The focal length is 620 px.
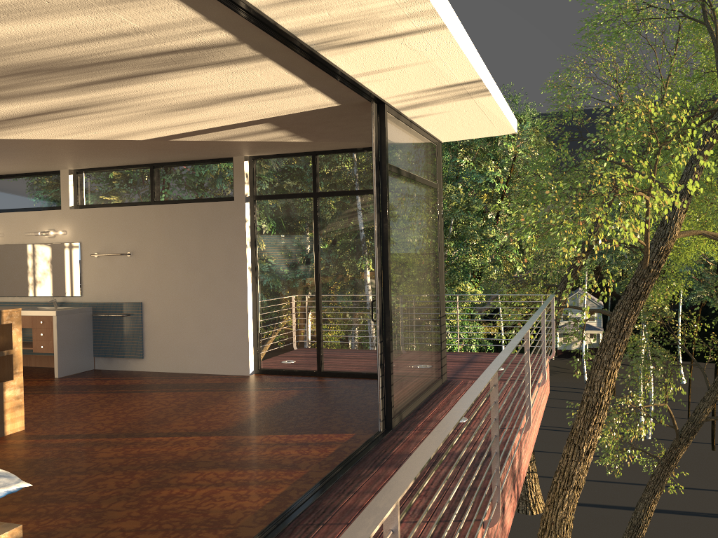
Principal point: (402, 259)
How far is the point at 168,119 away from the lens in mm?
4258

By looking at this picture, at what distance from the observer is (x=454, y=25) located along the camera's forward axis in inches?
148

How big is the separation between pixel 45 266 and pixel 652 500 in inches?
493

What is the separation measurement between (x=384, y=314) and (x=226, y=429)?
5.06 ft

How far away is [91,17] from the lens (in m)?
2.71

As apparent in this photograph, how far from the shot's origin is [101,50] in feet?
9.98

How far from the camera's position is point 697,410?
13.4 meters

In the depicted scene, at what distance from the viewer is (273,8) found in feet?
9.56

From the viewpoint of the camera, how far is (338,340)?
6.78m

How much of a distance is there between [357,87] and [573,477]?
247 inches

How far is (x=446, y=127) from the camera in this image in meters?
5.97

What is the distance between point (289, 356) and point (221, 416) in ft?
5.78

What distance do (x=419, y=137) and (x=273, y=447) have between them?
2.94 metres

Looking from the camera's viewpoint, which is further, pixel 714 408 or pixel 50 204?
pixel 714 408

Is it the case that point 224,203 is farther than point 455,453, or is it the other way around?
point 224,203

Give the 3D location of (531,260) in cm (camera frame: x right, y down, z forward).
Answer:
(169, 1, 808)

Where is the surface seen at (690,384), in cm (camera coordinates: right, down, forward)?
(2126, 926, 4577)

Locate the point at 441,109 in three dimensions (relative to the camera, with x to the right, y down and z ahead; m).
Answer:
(0.33, -1.28, 5.27)

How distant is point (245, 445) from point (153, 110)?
7.81ft

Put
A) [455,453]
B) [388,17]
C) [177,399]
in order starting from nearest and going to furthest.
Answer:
[388,17]
[455,453]
[177,399]

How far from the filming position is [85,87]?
346 centimetres

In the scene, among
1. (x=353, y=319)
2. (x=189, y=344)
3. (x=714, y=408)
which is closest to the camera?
(x=353, y=319)
